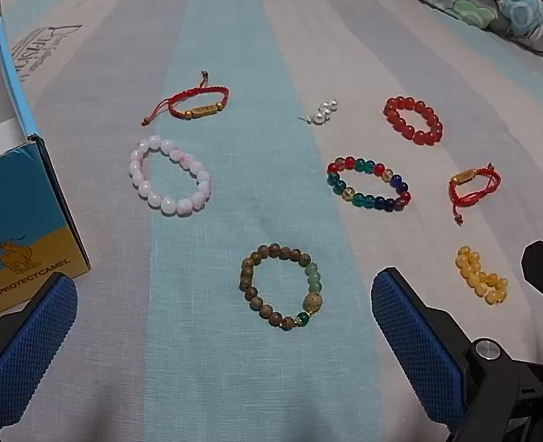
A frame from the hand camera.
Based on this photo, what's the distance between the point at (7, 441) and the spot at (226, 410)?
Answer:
approximately 14.1 centimeters
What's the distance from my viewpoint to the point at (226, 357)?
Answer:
approximately 20.8 centimeters
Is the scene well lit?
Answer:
Yes, the scene is evenly lit and the objects are easy to see.
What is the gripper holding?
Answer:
The gripper isn't holding anything.
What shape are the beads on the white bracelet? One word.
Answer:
Round
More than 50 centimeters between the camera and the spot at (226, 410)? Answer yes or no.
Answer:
no
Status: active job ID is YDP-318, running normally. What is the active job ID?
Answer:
The active job ID is YDP-318.
